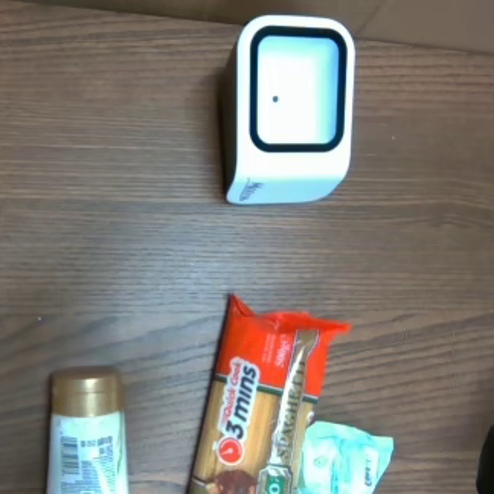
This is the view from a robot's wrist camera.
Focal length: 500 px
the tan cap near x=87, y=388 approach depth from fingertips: 8 in
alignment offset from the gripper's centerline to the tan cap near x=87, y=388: left by 3 in and down by 6 in
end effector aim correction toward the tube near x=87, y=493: left by 3 in and down by 8 in
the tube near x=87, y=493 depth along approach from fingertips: 6 in
